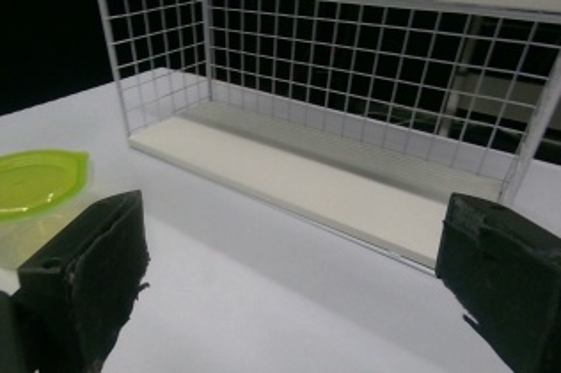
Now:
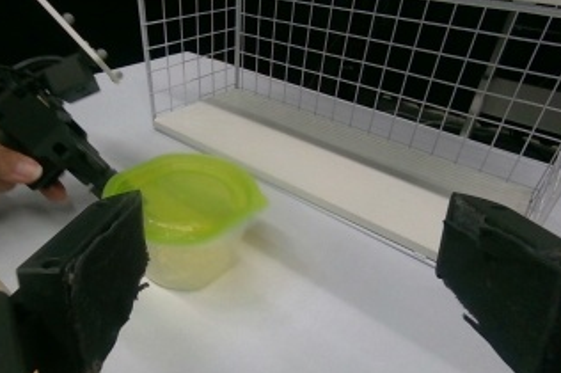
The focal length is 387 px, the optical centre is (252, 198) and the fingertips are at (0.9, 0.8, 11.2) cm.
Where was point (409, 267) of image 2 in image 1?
[388, 268]
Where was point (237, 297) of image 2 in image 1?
[223, 304]
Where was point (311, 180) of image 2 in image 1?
[287, 187]
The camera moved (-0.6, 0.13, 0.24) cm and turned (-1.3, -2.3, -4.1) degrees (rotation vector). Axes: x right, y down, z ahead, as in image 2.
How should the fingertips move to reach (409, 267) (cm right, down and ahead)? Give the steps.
In image 1: (388, 268)
Lens distortion: small
Corrected for the turn = (388, 268) rotated by (1.3, 2.3, 4.1) degrees = (400, 270)
Shift in x = 400 - 409 = -9 px, too small to triangulate
Depth by eye ~ 30.2 cm
Right of the camera = (x - centre x) * depth / focal length = (409 - 252) * 30.2 / 387 = 12.3 cm
Down from the camera = (y - centre y) * depth / focal length = (267 - 198) * 30.2 / 387 = 5.4 cm
From the fingertips = (right, down, depth) - fingertips = (12.3, 5.4, 30.2) - (0.9, 0.8, 11.2) = (11.4, 4.6, 19.0) cm
Between the fingers? no
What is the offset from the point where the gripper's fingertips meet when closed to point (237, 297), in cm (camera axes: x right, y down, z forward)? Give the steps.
In image 1: (223, 304)
Lens distortion: small
Corrected for the turn = (223, 304) rotated by (1.3, 2.3, 4.1) degrees = (232, 293)
Shift in x = 232 - 237 = -5 px, too small to triangulate
Depth by eye ~ 27.2 cm
Right of the camera = (x - centre x) * depth / focal length = (237 - 252) * 27.2 / 387 = -1.1 cm
Down from the camera = (y - centre y) * depth / focal length = (297 - 198) * 27.2 / 387 = 7.0 cm
From the fingertips = (right, down, depth) - fingertips = (-1.1, 7.0, 27.2) - (0.9, 0.8, 11.2) = (-2.0, 6.2, 16.0) cm
Between the fingers? no
